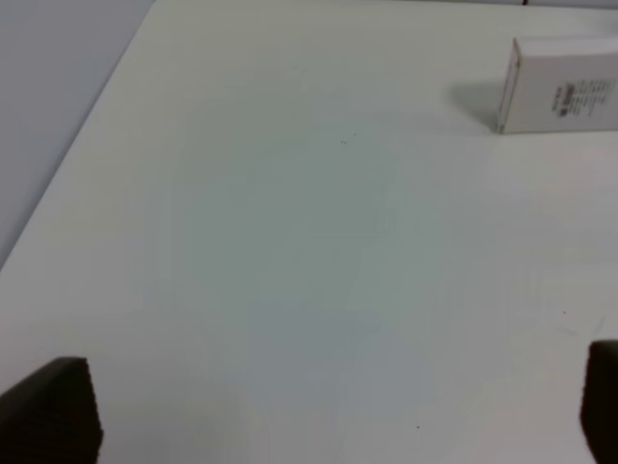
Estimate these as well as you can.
Input: Pick the farther one: the spot at (x=123, y=250) or the spot at (x=220, y=81). Answer in JSON.
Output: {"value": "spot at (x=220, y=81)"}
Input: How far does the spot at (x=350, y=291) lie from the point of view of this shot (inches)? No need to be exact. Answer in JSON.
Output: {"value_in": 16}
Input: Would you say the spot at (x=535, y=118) sits under 9 inches away from the camera? Answer in JSON.
Output: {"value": false}
Input: What distance separates the spot at (x=439, y=193) from the camera (inches)? No need to be exact. Answer in JSON.
Output: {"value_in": 18}
Input: How far into the scene is the spot at (x=522, y=275), counting from the camera (inches)? No need to be exact. Answer in JSON.
Output: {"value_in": 16}
Input: how far away is the spot at (x=17, y=212) from the camera in this shot
(in inches) No need to be exact. Answer in JSON.
Output: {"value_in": 18}
Input: The spot at (x=17, y=212) is how far from the spot at (x=535, y=118) (inches)? No need to be exact. Answer in JSON.
Output: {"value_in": 16}
